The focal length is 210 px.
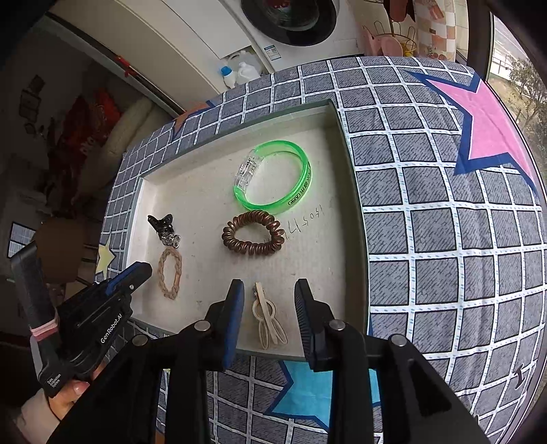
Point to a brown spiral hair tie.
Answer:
(253, 237)

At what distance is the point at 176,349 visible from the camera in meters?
0.069

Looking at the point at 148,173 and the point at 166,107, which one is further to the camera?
the point at 166,107

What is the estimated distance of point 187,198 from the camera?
25.3 cm

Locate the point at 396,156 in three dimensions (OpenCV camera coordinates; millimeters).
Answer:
(114, -67, 151)

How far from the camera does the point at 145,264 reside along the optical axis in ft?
0.673

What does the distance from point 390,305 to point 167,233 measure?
0.248 m

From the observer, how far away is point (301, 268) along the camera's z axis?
0.165m

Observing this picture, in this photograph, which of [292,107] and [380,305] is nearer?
[380,305]

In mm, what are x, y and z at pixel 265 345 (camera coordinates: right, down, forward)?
(-2, 95, 160)

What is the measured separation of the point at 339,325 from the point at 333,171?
13.6 centimetres

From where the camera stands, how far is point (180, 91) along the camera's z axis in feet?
2.819

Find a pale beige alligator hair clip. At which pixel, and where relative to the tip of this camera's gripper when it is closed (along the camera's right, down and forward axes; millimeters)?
(268, 319), offset (0, 34, 32)

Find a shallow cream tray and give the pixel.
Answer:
(348, 170)

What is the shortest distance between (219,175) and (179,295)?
0.146 meters

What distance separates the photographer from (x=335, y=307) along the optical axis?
0.478 ft

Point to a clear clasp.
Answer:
(247,170)

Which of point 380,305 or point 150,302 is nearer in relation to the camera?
point 380,305

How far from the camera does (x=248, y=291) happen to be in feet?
0.594

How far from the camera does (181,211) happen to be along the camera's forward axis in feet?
0.826

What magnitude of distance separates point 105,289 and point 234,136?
21.7 cm
